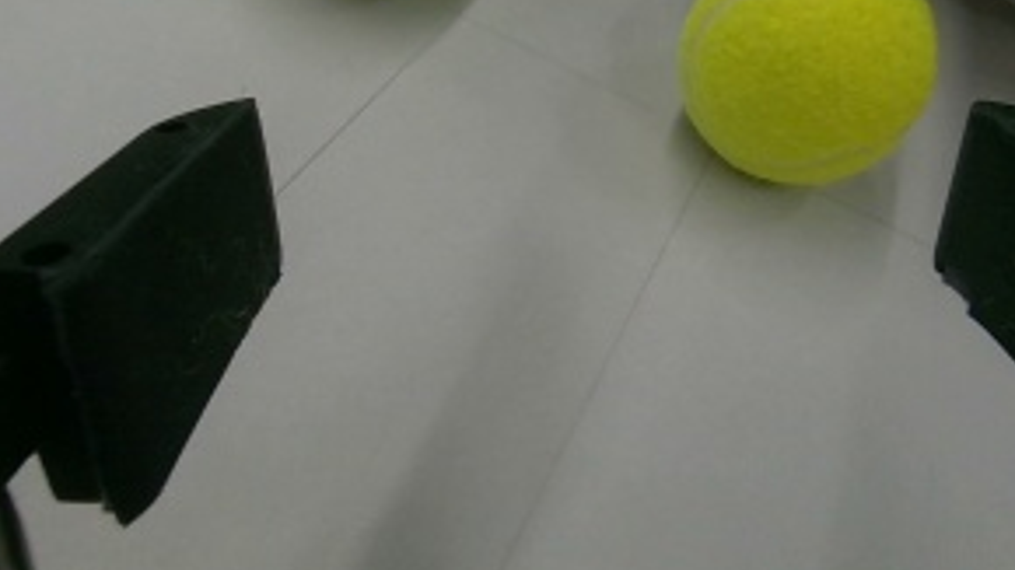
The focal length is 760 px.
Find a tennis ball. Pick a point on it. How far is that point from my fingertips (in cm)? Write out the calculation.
Where the fingertips would meet: at (593, 170), depth ≈ 10.8 cm
Tennis ball: at (810, 26), depth ≈ 17.8 cm
Ahead = object depth − fingertip depth = 17.8 − 10.8 = 7.0 cm
Right of the fingertips ≈ 5.4 cm
Down from the fingertips ≈ -3.7 cm
Distance = √(ahead² + right² + down²) = √(7.0² + 5.4² + (-3.7)²) = 9.6 cm
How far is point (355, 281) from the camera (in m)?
0.18
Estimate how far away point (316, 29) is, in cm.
22.9
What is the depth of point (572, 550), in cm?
15.2
